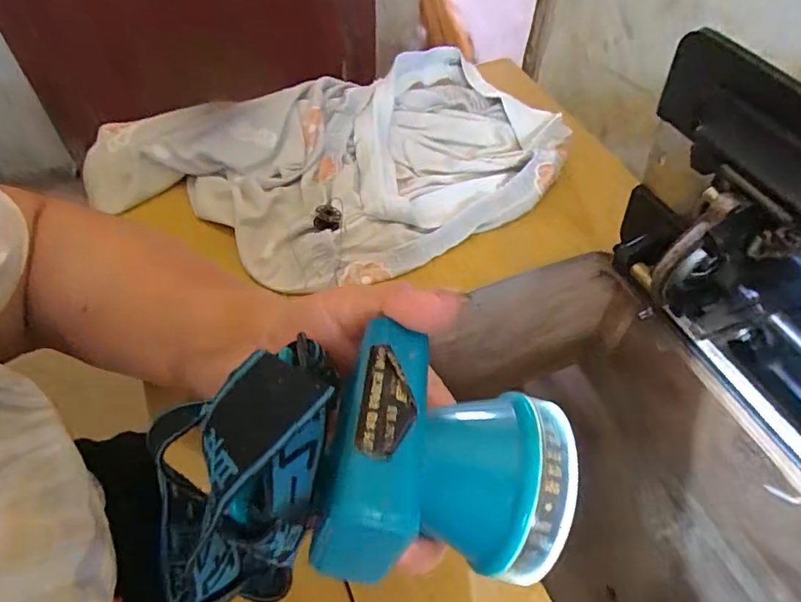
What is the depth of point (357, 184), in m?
0.42
